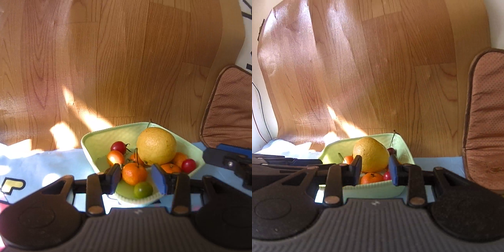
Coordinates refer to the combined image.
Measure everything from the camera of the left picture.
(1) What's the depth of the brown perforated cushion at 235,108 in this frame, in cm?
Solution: Close to 34.9 cm.
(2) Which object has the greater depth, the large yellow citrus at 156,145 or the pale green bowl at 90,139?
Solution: The pale green bowl, I'd say.
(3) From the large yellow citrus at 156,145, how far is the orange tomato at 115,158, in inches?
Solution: Estimated: 3.0 in.
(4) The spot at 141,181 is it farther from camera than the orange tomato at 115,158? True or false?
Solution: false
